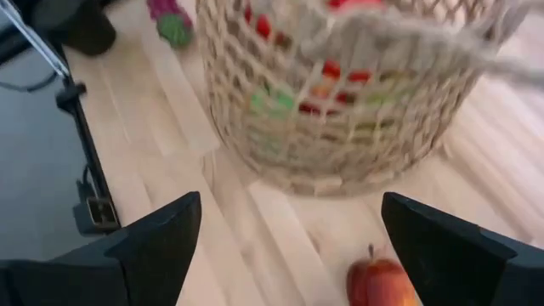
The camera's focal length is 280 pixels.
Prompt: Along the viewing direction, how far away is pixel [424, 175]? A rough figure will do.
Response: 37 cm

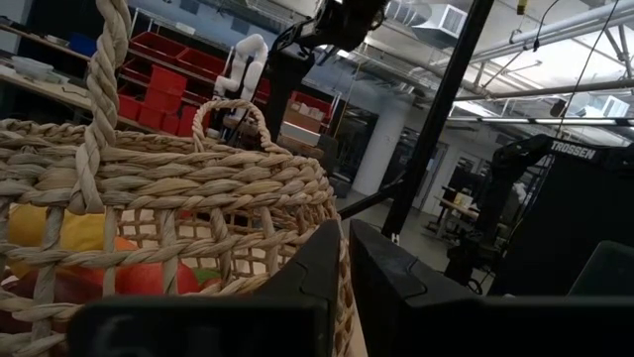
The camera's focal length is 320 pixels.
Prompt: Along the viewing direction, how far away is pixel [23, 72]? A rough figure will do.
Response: 234 cm

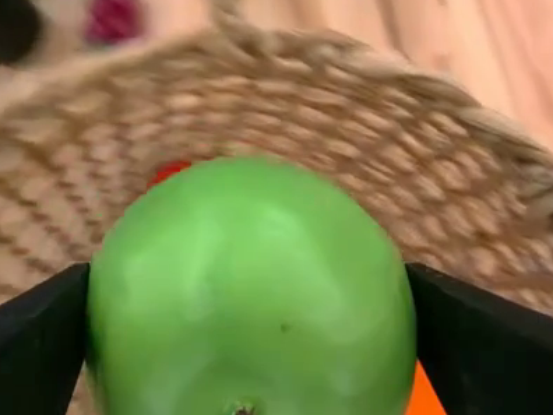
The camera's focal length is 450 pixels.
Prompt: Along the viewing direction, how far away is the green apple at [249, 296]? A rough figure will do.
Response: 8 cm

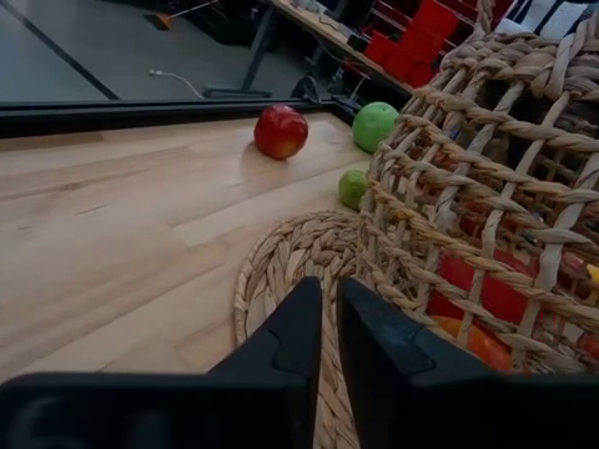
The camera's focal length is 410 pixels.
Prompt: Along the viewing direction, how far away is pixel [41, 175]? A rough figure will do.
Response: 29 cm

